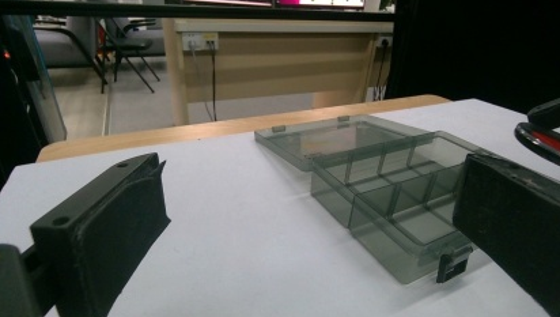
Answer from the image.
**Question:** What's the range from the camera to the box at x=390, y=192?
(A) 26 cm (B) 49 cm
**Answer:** A

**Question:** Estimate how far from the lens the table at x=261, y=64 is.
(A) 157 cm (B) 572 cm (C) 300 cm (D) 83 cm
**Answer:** A

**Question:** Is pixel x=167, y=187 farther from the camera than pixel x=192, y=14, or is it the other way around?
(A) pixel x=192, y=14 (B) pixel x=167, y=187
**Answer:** A

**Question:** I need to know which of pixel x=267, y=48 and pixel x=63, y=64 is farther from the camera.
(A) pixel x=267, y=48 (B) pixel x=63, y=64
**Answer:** B

